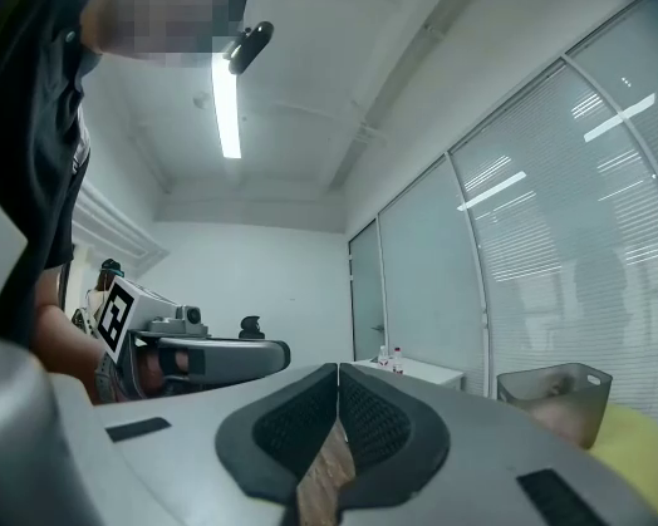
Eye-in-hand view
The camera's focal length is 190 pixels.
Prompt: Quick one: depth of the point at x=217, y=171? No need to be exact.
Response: 262 cm

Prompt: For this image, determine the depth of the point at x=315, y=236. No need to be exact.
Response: 297 cm

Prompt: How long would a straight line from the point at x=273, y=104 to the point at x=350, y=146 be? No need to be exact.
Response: 123 cm

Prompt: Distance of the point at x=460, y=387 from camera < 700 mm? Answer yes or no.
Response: no

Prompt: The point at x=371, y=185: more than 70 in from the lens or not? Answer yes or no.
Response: yes

